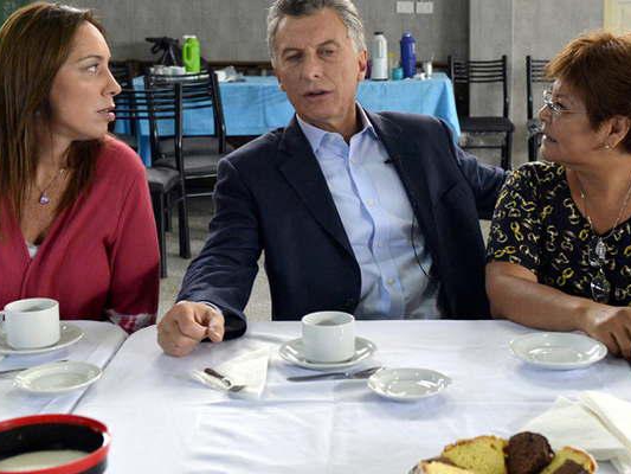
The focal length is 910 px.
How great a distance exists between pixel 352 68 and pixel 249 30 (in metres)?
5.37

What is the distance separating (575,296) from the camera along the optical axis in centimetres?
169

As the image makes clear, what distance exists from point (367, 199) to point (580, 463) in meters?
1.20

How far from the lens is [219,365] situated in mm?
1418

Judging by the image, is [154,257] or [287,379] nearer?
[287,379]

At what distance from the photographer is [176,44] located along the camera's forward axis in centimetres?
674

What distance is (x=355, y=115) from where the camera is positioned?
212 centimetres

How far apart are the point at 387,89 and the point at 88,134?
3.70 metres

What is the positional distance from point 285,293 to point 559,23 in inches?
217

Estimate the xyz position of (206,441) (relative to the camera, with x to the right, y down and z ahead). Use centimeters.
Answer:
(-14, 26, 117)

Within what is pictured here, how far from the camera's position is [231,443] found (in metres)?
1.17

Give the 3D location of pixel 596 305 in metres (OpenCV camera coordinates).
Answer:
(0.47, 0.11, 1.53)

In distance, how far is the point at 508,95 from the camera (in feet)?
22.6

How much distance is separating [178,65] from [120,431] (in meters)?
5.77

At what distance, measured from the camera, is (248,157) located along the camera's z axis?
6.62 ft

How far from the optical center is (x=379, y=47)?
577cm

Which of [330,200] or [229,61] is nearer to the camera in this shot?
[330,200]

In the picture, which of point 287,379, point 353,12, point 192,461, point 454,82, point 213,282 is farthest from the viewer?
point 454,82

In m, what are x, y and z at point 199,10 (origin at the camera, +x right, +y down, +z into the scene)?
(-0.92, -1.80, 7.22)

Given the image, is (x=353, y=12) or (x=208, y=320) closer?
(x=208, y=320)

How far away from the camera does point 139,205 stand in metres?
1.99

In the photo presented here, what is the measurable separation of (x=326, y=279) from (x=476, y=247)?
14.1 inches

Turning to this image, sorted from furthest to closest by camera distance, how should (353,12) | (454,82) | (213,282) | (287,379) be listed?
(454,82) > (353,12) > (213,282) > (287,379)
